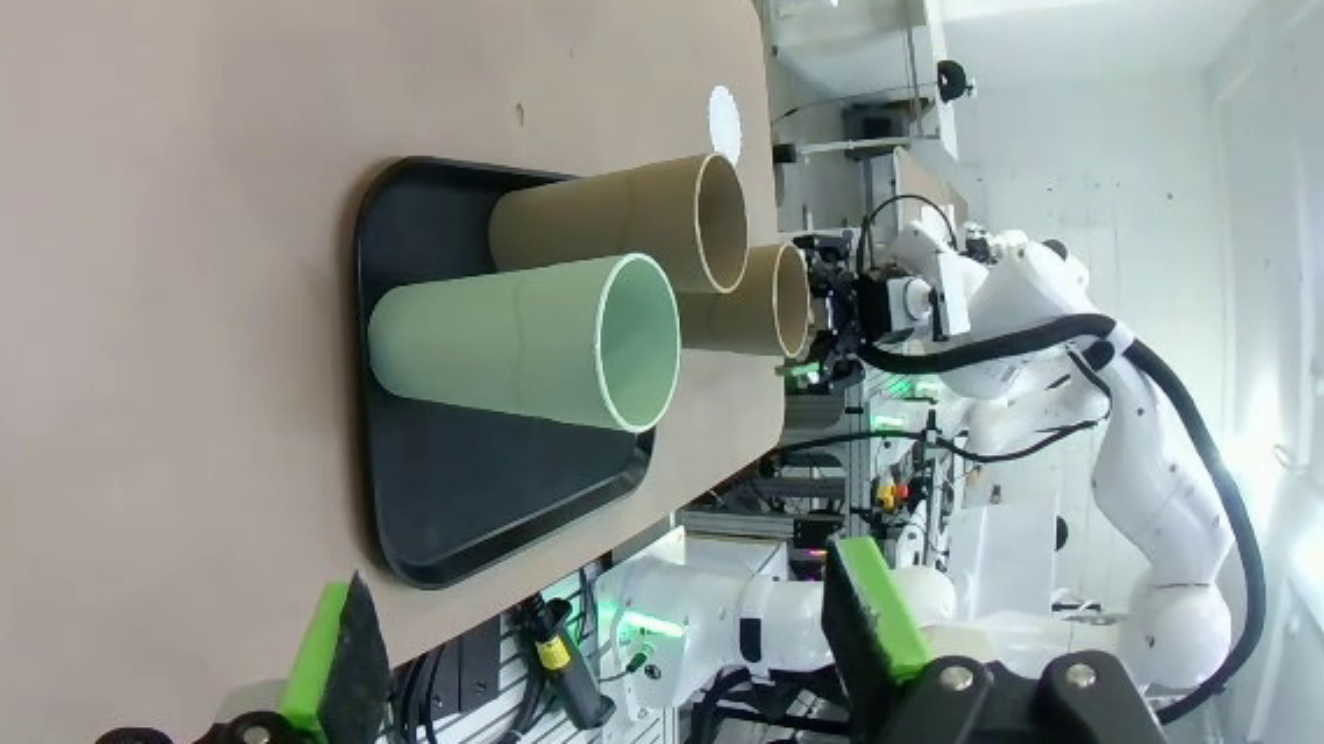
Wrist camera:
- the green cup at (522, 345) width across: 2.9 in.
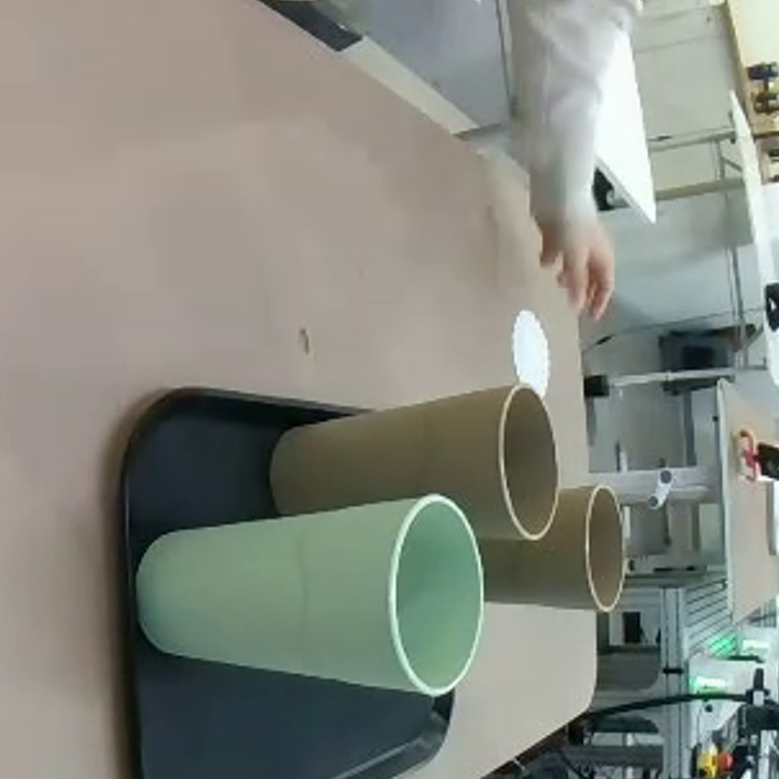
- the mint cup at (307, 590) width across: 2.9 in.
